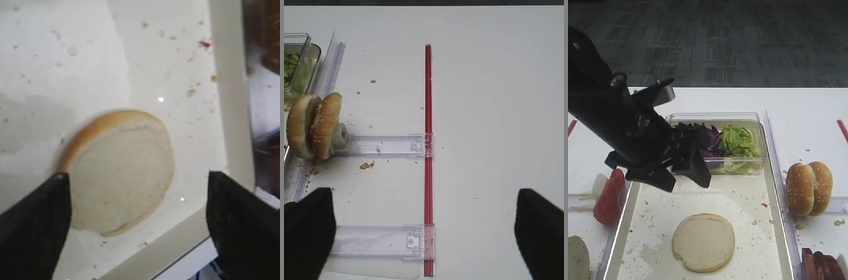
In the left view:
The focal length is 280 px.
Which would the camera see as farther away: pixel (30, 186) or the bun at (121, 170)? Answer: The bun at (121, 170)
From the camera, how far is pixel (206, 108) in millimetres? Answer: 250 mm
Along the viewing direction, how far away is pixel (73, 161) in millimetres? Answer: 199 mm
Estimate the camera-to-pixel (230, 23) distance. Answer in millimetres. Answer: 220 mm
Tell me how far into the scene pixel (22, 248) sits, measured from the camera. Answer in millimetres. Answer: 75 mm
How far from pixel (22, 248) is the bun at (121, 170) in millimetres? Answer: 146 mm
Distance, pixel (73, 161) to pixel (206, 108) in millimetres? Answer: 123 mm
